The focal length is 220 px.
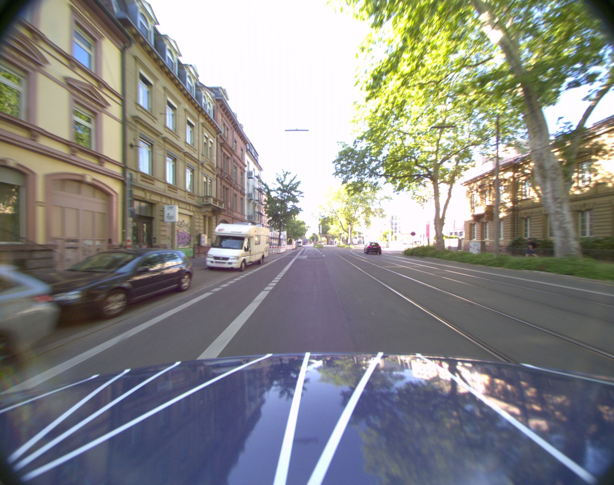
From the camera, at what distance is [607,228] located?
16.6 metres

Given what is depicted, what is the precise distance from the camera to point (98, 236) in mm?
10619

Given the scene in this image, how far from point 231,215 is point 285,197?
37.3 feet

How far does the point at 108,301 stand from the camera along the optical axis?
4.45 m

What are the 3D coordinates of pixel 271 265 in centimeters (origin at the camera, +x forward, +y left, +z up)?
(1618, 273, -153)

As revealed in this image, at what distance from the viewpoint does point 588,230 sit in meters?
18.1

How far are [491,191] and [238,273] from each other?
31942 mm

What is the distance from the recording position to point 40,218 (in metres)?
8.06

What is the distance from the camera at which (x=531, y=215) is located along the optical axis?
22536mm

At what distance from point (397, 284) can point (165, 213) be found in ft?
48.0

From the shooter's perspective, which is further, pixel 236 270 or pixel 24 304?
pixel 236 270

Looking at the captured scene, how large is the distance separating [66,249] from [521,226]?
121ft

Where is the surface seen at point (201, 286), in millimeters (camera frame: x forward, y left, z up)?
(8518, 4212, -1641)

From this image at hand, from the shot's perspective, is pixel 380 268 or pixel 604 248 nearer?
pixel 380 268

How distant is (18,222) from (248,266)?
28.4ft

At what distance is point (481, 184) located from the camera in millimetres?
28455

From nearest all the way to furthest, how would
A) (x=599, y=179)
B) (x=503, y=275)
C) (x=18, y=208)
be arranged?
(x=18, y=208), (x=503, y=275), (x=599, y=179)

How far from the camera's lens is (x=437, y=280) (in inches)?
348

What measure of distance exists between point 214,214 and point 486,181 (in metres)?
33.6

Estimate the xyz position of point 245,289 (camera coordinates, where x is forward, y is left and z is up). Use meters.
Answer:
(8.04, 2.35, -1.64)

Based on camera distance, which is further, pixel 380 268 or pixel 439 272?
pixel 380 268

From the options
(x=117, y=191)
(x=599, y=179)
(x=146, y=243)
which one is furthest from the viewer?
(x=599, y=179)

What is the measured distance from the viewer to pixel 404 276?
388 inches
